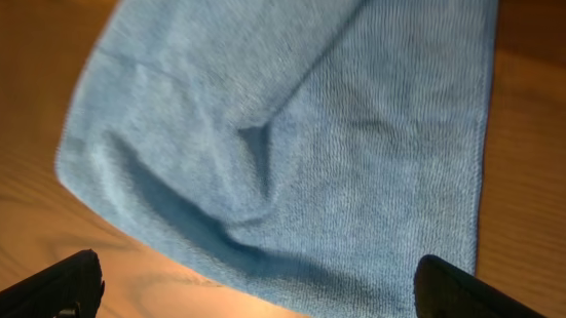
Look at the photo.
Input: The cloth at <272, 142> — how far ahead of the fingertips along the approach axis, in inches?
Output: 5.2
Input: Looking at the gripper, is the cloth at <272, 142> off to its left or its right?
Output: right
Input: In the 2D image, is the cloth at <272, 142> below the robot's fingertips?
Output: no
